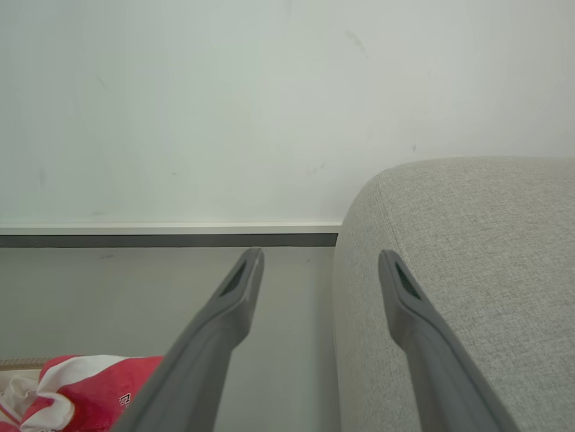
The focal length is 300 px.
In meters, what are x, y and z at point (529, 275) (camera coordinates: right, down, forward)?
(0.155, 0.037, 0.164)

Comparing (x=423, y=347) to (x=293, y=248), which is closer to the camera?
(x=423, y=347)

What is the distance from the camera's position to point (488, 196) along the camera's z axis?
23.6 cm

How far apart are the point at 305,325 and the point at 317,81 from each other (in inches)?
17.18

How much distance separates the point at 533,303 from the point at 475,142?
489mm

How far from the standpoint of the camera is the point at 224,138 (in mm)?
577

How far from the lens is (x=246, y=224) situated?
68.7 centimetres

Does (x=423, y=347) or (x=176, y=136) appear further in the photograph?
(x=176, y=136)

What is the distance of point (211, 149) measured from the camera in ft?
1.940

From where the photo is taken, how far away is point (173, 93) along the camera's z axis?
1.762 feet

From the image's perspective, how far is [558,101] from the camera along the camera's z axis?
1.565 ft

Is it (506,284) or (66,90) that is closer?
(506,284)

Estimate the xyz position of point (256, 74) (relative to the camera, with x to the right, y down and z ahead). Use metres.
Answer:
(-0.051, -0.234, 0.508)

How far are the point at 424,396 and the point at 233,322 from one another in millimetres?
53

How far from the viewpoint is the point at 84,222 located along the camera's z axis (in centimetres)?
71.3

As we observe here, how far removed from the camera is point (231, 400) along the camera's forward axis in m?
0.440

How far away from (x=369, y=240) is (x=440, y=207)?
0.071m
